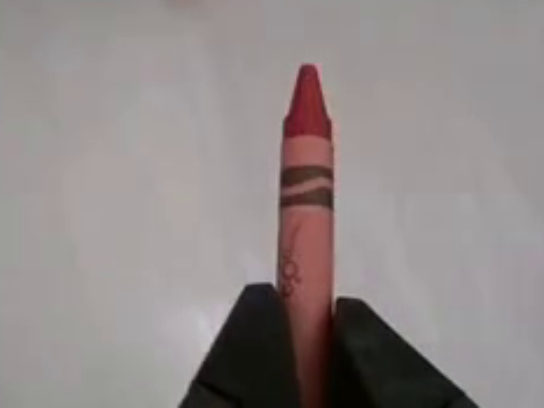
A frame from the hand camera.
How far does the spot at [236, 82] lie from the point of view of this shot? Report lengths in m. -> Roughly 0.316 m from the viewpoint.
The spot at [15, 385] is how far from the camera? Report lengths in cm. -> Its depth is about 24.0 cm.
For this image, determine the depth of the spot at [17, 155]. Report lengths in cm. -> The spot at [17, 155] sits about 27.7 cm away.
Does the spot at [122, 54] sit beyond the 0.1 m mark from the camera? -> Yes
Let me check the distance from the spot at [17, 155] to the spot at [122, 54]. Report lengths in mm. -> Just about 63 mm.
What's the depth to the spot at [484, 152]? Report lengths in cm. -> Its depth is about 32.4 cm.
